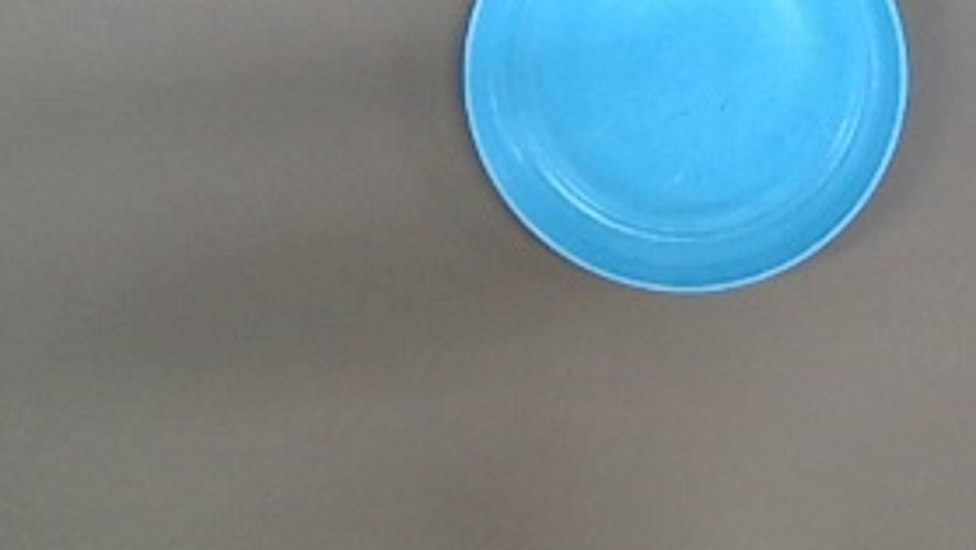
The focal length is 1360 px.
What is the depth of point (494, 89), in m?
0.616
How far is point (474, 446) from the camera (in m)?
0.672
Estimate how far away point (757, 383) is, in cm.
65.8
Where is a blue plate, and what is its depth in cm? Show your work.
Position in the image: (683, 78)
Edges: (463, 75), (907, 75)
Size in pixels = 907 - 463 = 444 px
True size ~ 19.8 cm
Distance from the camera = focal length * true size / size in pixels = 1360 * 19.8 / 444 = 60.6 cm
